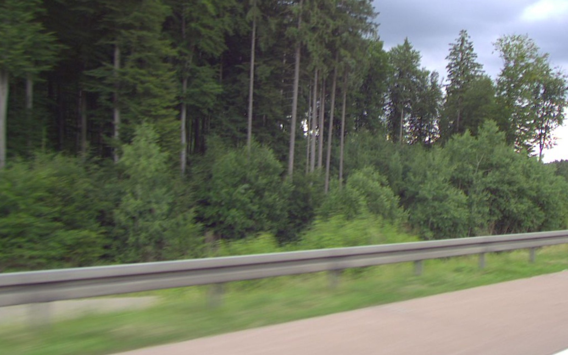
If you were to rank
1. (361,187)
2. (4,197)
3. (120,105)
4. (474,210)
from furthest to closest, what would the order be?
(474,210)
(361,187)
(120,105)
(4,197)

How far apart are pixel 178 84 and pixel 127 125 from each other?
9706mm

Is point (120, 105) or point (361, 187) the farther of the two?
point (361, 187)

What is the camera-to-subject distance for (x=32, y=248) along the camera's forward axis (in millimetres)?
31003

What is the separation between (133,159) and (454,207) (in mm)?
31029

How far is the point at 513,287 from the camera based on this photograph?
28.6 ft

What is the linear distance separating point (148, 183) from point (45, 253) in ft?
29.0

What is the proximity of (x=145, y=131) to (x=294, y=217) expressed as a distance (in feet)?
62.4

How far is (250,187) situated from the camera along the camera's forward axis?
46.9 m

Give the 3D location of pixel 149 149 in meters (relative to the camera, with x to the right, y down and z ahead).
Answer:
(-8.94, -1.78, 36.83)

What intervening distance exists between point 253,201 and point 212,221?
464cm

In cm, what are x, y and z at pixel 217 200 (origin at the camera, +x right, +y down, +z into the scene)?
(-534, 182, 4429)

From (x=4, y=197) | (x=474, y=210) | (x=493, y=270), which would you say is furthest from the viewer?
(x=474, y=210)

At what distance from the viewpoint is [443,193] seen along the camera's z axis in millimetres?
53556

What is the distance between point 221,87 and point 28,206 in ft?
96.6

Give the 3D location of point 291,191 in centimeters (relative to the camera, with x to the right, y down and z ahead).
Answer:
(75, 131, 5168)

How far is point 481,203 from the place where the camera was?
2293 inches

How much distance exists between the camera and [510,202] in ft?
197

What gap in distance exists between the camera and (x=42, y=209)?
30426 millimetres

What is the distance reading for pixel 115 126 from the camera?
44.4 m

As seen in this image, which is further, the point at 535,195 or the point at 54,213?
the point at 535,195

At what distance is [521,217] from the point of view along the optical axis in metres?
62.8
